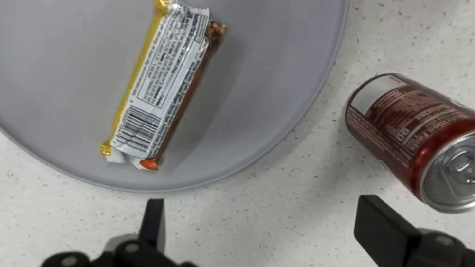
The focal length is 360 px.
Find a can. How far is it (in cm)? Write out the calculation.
Location: (419, 131)
Endpoints: (405, 185), (448, 97)
Size in the image = √((448 - 405)² + (185 - 97)²) = 98 px
Actual size ≈ 5.8 cm
Depth = focal length · actual size / size in the image = 360 · 5.8 / 98 = 21.3 cm
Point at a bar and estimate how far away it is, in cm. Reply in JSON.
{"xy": [162, 87], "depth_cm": 23.6}
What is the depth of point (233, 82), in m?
0.265
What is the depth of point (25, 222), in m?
0.325
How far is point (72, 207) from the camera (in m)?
0.320
